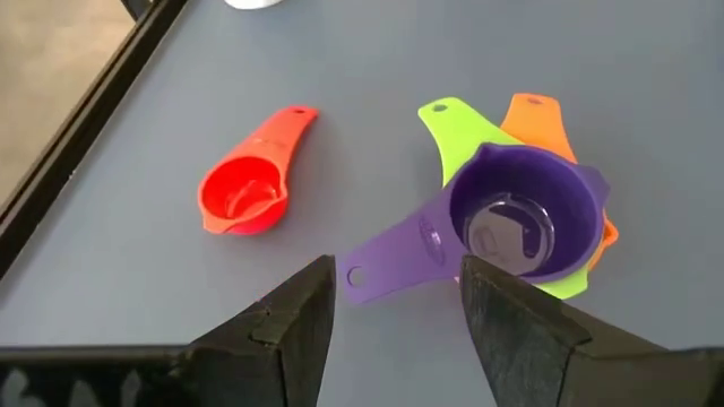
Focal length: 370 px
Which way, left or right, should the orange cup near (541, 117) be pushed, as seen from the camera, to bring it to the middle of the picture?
Left.
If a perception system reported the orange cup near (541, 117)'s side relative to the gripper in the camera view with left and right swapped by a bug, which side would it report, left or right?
Left.
